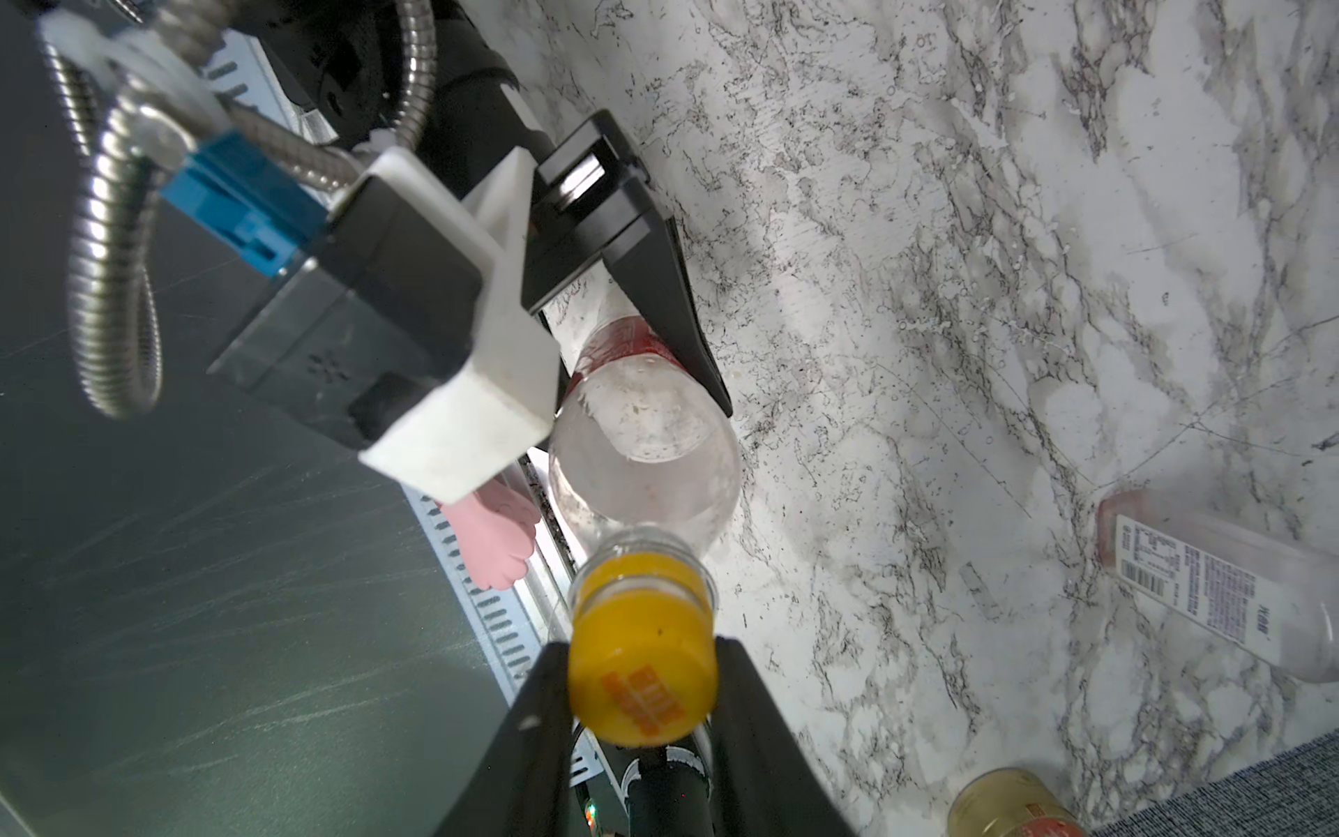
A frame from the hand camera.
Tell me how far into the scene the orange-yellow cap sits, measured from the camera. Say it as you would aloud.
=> three inches
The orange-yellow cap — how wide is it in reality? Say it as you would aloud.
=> one inch
